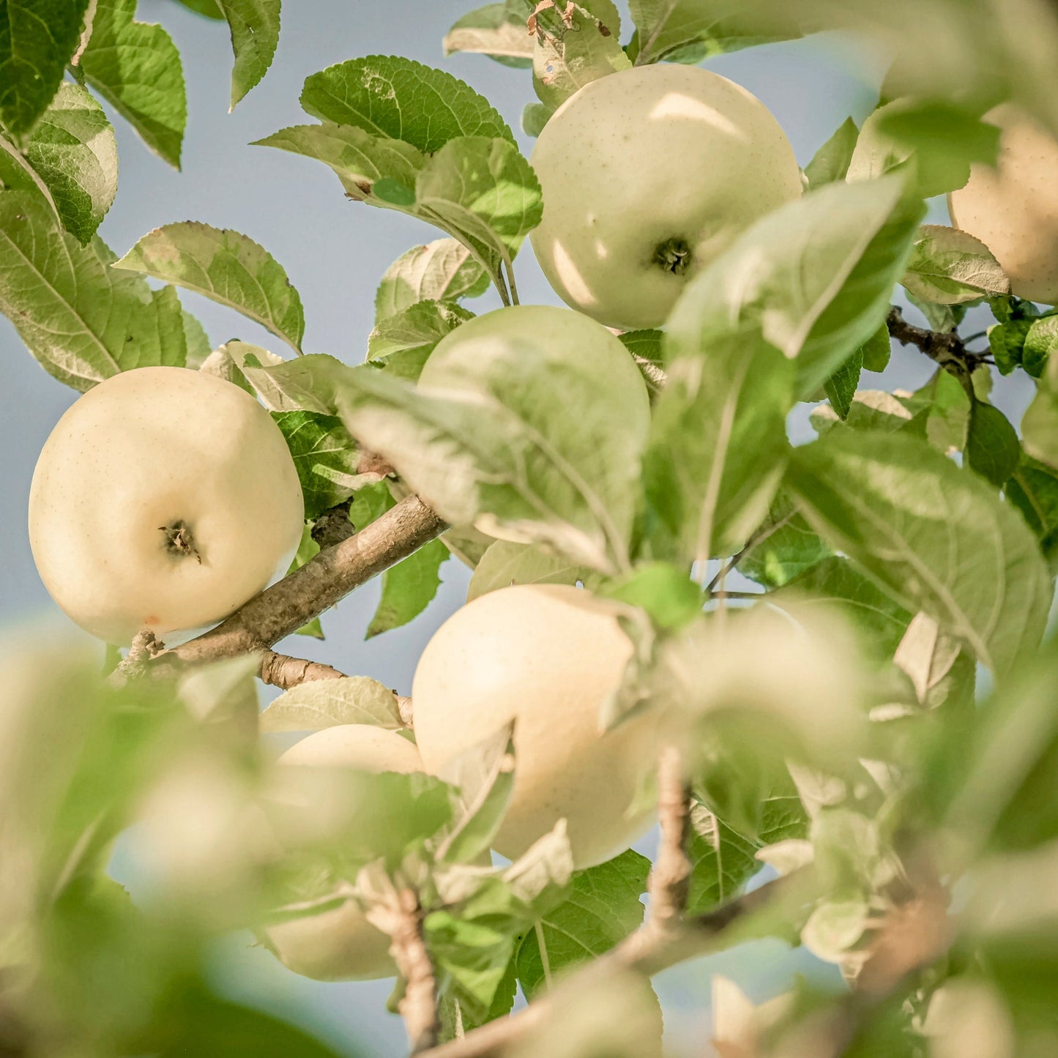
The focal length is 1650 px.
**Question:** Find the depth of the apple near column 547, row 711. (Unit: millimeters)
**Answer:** I'd say 401mm.

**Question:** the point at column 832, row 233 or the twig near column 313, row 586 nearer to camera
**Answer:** It's the point at column 832, row 233.

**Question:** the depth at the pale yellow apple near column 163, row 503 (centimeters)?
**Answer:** Its depth is about 48cm.

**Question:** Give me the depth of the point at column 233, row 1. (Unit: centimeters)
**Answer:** 49cm from the camera.

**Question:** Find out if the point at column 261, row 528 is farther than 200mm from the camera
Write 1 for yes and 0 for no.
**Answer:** 1

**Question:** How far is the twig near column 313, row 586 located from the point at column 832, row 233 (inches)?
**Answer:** 9in

